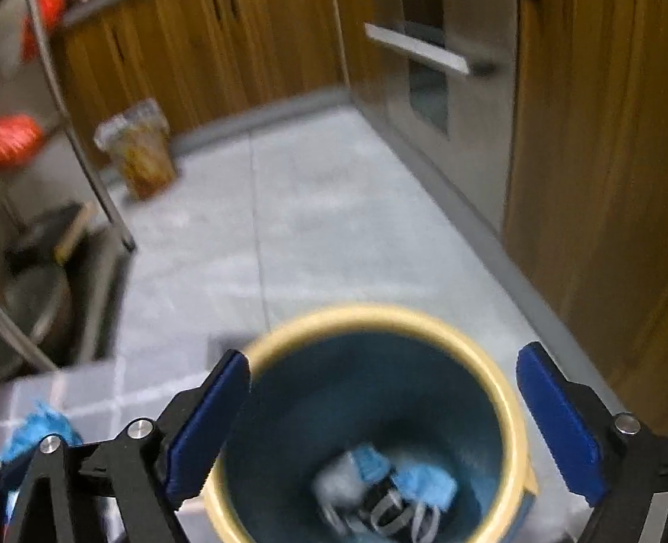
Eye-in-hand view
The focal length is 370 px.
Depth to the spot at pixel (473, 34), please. 0.42 m.
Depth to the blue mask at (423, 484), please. 0.38 m.
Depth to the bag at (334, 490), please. 0.43 m.
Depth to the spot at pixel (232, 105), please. 1.31 m.
